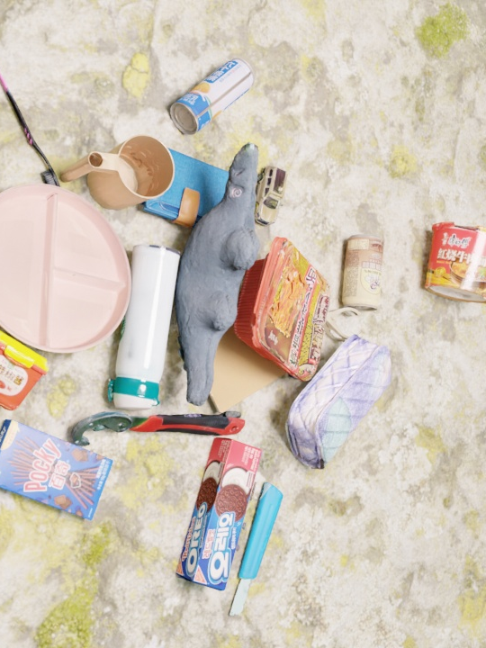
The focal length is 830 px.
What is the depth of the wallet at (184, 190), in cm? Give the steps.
Endpoints: (168, 150), (228, 173)
Actual size ≈ 9.3 cm
Size in pixels = √((228 − 168)² + (173 − 150)²) = 64 px
Depth = focal length × actual size / size in pixels = 830 × 9.3 / 64 = 120.6 cm
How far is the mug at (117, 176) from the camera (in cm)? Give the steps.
Endpoints: (62, 181), (163, 145)
Actual size ≈ 14.2 cm
Size in pixels = √((163 − 62)² + (181 − 145)²) = 107 px
Depth = focal length × actual size / size in pixels = 830 × 14.2 / 107 = 110.1 cm
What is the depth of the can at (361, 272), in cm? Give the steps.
Endpoints: (363, 235), (360, 309)
Actual size ≈ 11.9 cm
Size in pixels = √((363 − 360)² + (309 − 235)²) = 74 px
Depth = focal length × actual size / size in pixels = 830 × 11.9 / 74 = 133.5 cm
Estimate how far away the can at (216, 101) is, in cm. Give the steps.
Endpoints: (174, 126), (249, 66)
Actual size ≈ 14.1 cm
Size in pixels = √((249 − 174)² + (126 − 66)²) = 96 px
Depth = focal length × actual size / size in pixels = 830 × 14.1 / 96 = 121.9 cm
